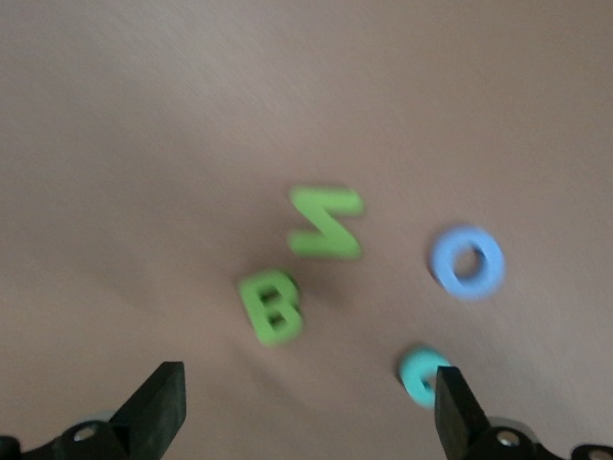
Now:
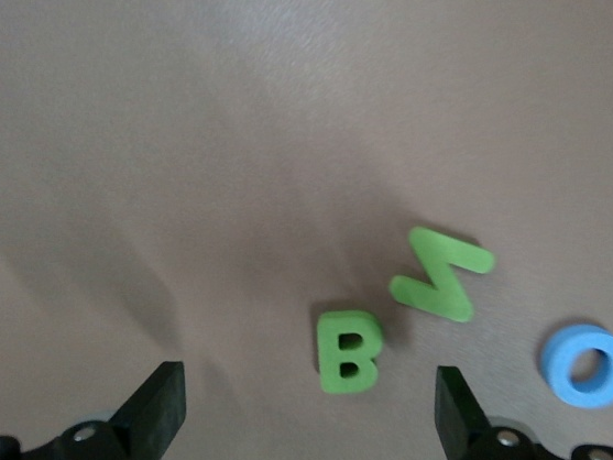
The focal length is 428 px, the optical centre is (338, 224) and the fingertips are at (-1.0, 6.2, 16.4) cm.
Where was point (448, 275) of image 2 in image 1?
[327, 220]
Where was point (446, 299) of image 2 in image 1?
[331, 240]
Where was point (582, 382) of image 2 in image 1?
[468, 278]
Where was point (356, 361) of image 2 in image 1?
[280, 311]
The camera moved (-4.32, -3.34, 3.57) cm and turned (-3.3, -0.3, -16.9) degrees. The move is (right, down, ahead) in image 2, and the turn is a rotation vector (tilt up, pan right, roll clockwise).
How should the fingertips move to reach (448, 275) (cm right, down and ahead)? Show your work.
Same point in image 1: (327, 220)
Lens distortion: small
Without the rotation = (327, 220) rotated by (3.3, 0.3, 16.9) degrees = (334, 193)
Parallax in x = 334 − 448 = -114 px
Pixels from centre = 334 − 338 = -4 px
Depth = (focal length × move right − pixels from centre × move ahead) / parallax = (428 × (-4.32) − (-4) × 3.57) / (-114) = (-1848.96 − (-14.28)) / (-114) = -1834.68 / (-114) = 16.1 cm
Right of the camera = (x − centre x) × depth / focal length = (448 − 338) × 16.1 / 428 = 4.1 cm
Down from the camera = (y − centre y) × depth / focal length = (275 − 224) × 16.1 / 428 = 1.9 cm
From the fingertips = (right, down, depth) − fingertips = (4.1, 1.9, 16.1) − (-1.0, 6.2, 16.4) = (5.1, -4.3, -0.3) cm
Between the fingers? no
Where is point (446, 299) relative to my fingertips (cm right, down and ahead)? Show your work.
Same point in image 1: (331, 240)
Lens distortion: small
Without the rotation = (331, 240) rotated by (3.3, 0.3, 16.9) degrees = (332, 213)
Parallax in x = 332 − 446 = -114 px
Pixels from centre = 332 − 338 = -6 px
Depth = (focal length × move right − pixels from centre × move ahead) / parallax = (428 × (-4.32) − (-6) × 3.57) / (-114) = (-1848.96 − (-21.42)) / (-114) = -1827.54 / (-114) = 16.0 cm
Right of the camera = (x − centre x) × depth / focal length = (446 − 338) × 16.0 / 428 = 4.0 cm
Down from the camera = (y − centre y) × depth / focal length = (299 − 224) × 16.0 / 428 = 2.8 cm
From the fingertips = (right, down, depth) − fingertips = (4.0, 2.8, 16.0) − (-1.0, 6.2, 16.4) = (5.0, -3.4, -0.4) cm
Between the fingers? no
